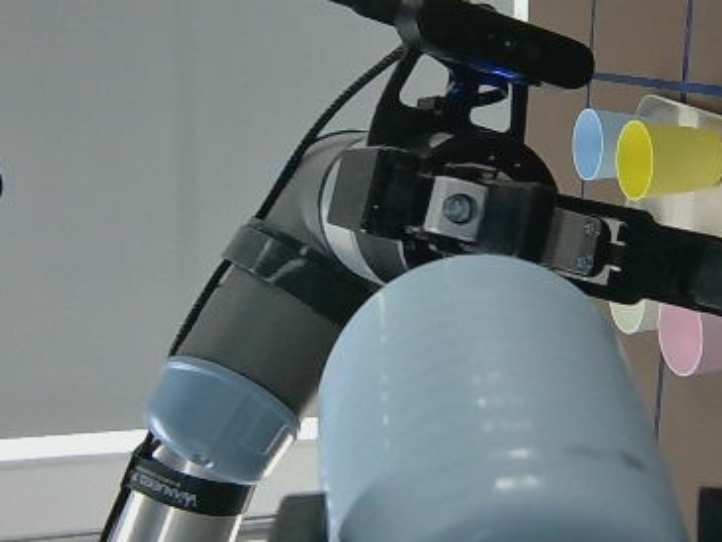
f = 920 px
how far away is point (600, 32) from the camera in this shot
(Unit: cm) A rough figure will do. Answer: 110 centimeters.
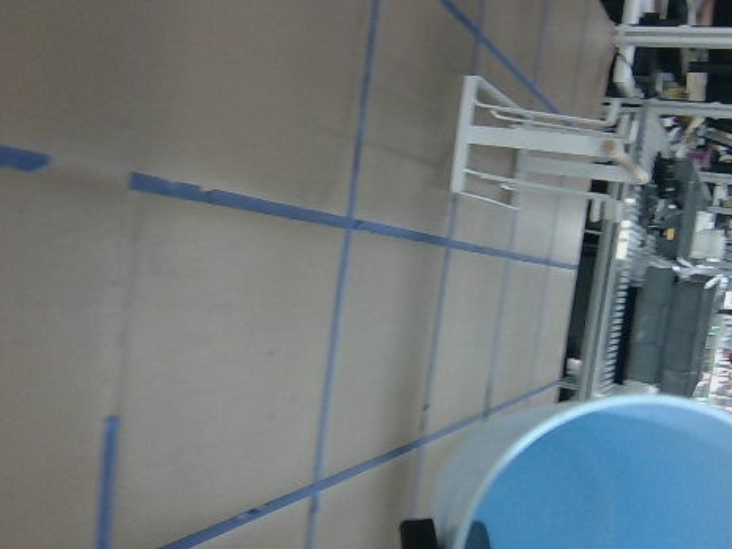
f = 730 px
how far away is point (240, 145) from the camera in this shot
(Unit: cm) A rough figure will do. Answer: 49 centimeters.
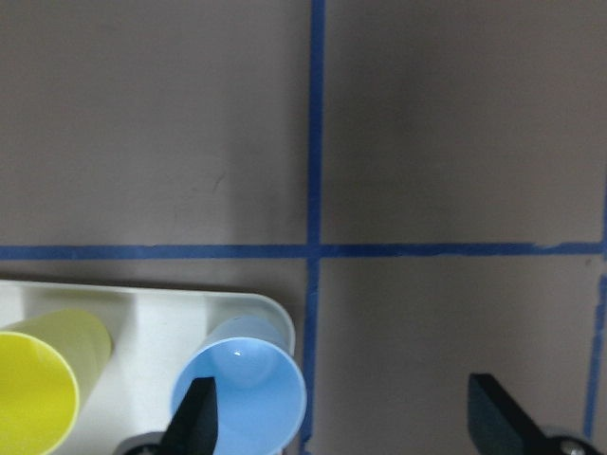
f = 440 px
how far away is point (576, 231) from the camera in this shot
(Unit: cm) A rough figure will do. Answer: 35 centimeters.
